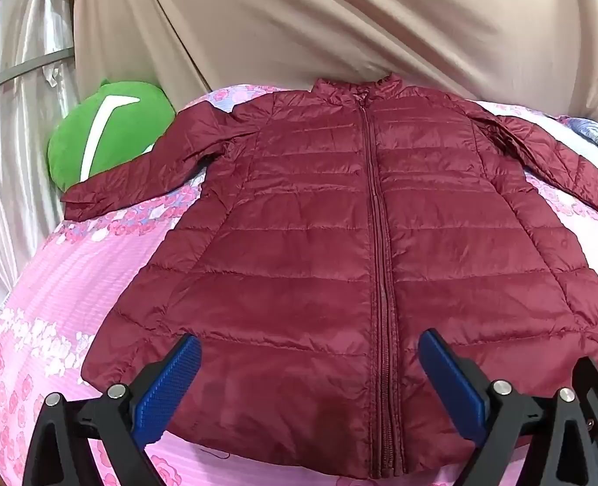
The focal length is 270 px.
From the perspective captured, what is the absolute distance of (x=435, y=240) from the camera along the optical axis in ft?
0.727

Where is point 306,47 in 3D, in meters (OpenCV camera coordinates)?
(0.012, -0.414, 0.458)

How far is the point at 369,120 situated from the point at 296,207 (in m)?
0.249

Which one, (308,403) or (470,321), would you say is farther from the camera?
(470,321)

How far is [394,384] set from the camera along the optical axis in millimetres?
132

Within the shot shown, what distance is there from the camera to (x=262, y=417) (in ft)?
0.403

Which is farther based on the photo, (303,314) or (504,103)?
(504,103)

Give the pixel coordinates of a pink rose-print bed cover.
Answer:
(48,320)

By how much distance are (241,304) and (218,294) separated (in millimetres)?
24

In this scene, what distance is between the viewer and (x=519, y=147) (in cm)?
30.5

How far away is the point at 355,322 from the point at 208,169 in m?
0.338

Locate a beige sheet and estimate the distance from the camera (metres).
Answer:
(331, 28), 0.411 metres

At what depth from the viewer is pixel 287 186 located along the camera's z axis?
32.1 centimetres

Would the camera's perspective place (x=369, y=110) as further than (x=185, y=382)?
Yes

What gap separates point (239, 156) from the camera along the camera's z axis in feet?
1.342

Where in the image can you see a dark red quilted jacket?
(331, 250)

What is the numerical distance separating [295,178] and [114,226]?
1.039ft

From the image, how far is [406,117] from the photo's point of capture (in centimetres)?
39.5

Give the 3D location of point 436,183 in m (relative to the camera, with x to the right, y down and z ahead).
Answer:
(0.166, -0.074, 0.291)

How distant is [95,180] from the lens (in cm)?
45.7

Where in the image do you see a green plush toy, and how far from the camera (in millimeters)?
(104, 133), 471 millimeters
